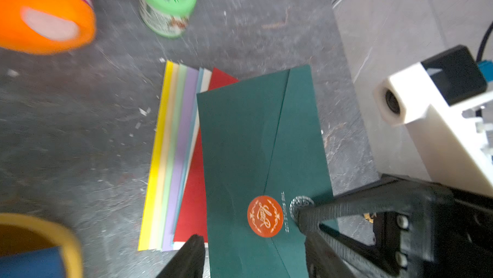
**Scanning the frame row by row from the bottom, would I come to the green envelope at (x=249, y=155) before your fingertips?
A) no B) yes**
A

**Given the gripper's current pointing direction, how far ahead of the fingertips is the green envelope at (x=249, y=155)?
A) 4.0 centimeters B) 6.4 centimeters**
B

